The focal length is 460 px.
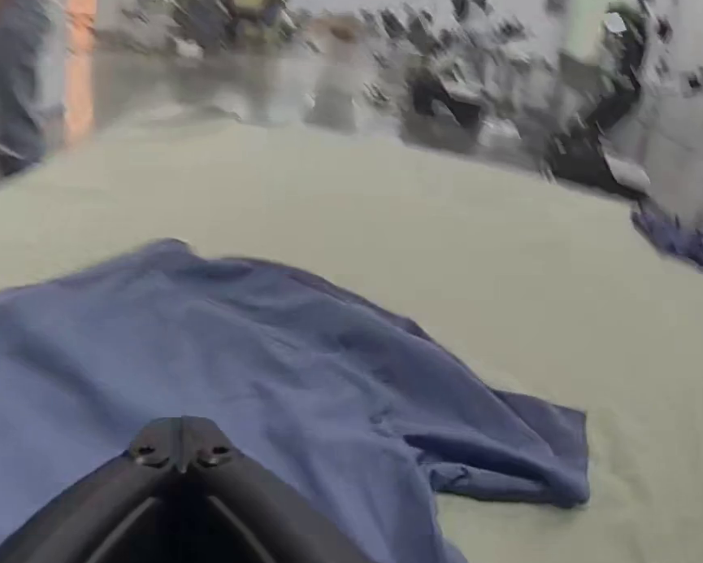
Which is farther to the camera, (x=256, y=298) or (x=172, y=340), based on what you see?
(x=256, y=298)

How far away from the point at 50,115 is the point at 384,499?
1.21 meters

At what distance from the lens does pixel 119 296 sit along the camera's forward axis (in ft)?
1.17

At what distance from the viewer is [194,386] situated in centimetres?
30.4

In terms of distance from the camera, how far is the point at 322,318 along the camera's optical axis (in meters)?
0.41

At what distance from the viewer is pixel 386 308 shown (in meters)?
0.48

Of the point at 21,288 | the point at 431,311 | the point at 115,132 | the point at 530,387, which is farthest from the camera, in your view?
the point at 115,132

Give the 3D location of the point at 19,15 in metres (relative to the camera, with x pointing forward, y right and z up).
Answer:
(0.736, -0.722, 0.622)

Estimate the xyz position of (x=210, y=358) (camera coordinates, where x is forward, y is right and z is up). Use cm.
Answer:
(33.3, -10.3, -5.9)

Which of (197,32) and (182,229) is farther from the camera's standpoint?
(197,32)

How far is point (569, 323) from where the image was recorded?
0.54 m

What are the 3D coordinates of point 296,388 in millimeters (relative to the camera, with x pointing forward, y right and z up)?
(335, -38, -78)

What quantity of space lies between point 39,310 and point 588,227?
0.95 meters

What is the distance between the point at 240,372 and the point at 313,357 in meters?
0.06

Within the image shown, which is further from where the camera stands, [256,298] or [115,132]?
[115,132]

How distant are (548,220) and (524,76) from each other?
381.9 centimetres

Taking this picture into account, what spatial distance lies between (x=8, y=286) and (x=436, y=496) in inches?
15.81

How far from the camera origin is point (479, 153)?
3455 mm

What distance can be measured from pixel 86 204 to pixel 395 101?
14.340 feet

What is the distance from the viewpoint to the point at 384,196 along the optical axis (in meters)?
0.76

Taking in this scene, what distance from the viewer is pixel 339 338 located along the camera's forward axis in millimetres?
393

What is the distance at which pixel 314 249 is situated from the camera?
1.815ft

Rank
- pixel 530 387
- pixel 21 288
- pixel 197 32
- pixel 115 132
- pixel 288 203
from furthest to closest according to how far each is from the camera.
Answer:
pixel 197 32, pixel 115 132, pixel 288 203, pixel 530 387, pixel 21 288
